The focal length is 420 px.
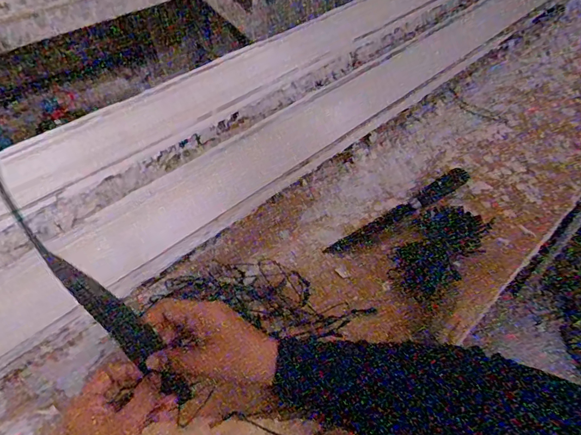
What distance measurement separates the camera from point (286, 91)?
2.522 feet

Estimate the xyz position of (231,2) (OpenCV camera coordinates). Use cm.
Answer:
(-23.0, -84.2, 165.0)

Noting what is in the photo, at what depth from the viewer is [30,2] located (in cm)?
117.9

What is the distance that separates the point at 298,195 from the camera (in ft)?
2.07

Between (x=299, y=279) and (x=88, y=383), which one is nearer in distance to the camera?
(x=88, y=383)

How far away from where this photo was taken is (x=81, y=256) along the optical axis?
0.59 meters

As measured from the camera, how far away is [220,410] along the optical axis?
1.364ft

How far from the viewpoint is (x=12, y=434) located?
0.41 meters

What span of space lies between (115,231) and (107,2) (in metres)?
1.06

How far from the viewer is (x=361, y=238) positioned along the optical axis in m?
0.57

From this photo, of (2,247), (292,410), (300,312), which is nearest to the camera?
(292,410)

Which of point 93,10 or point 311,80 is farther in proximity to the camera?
point 93,10

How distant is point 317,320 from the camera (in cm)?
48.3

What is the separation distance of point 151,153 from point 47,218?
16.8 centimetres

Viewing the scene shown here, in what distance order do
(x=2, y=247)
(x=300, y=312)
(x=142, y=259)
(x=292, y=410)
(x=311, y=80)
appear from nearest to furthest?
(x=292, y=410) → (x=300, y=312) → (x=2, y=247) → (x=142, y=259) → (x=311, y=80)

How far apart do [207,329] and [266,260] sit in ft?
0.39

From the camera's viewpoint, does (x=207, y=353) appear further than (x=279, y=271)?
No

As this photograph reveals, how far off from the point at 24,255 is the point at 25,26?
37.51 inches

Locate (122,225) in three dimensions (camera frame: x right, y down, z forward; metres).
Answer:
(-0.248, 0.012, 0.622)

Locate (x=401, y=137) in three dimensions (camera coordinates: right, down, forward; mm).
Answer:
(186, -134, 706)

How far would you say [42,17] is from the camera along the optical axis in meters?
1.20

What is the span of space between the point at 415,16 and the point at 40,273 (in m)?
0.94

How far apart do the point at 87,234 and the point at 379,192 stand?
427 mm
